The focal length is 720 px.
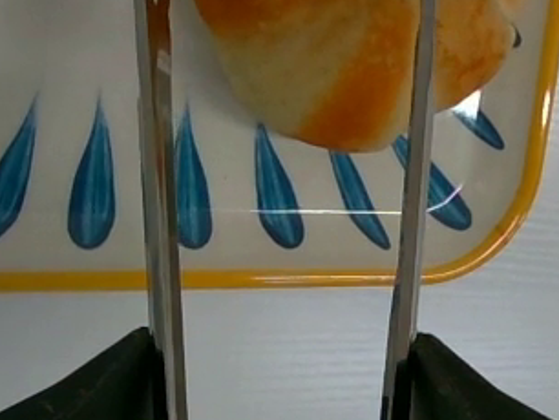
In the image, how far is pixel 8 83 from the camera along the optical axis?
224 mm

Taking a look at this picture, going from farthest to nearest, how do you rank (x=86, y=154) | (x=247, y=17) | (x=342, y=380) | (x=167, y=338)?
(x=342, y=380) > (x=167, y=338) > (x=86, y=154) > (x=247, y=17)

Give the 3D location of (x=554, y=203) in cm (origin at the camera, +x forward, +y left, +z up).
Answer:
(28.3, -11.1, 0.3)

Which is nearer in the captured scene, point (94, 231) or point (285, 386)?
point (94, 231)

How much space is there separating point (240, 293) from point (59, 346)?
65 mm

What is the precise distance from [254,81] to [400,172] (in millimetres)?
75

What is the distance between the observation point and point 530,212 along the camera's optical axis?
0.280 meters

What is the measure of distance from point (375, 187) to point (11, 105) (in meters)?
0.124

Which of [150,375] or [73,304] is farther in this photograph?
[73,304]

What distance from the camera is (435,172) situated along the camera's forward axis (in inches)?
10.35

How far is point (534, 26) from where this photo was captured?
256mm

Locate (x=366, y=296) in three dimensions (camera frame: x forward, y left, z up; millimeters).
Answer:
(270, -33, -33)

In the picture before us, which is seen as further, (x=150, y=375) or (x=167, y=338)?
(x=167, y=338)

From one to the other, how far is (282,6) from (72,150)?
83 millimetres

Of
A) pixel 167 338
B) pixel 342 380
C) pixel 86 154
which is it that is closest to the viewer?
pixel 86 154

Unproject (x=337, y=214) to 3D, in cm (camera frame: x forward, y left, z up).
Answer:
(25.8, -2.1, -0.2)

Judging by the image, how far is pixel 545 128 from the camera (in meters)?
0.265

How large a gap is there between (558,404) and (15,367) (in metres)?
0.225

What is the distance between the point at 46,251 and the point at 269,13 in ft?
0.347

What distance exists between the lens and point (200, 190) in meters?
0.245

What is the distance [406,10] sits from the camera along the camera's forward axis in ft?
0.651

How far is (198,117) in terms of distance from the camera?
9.45 inches

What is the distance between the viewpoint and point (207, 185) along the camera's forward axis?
0.806 ft
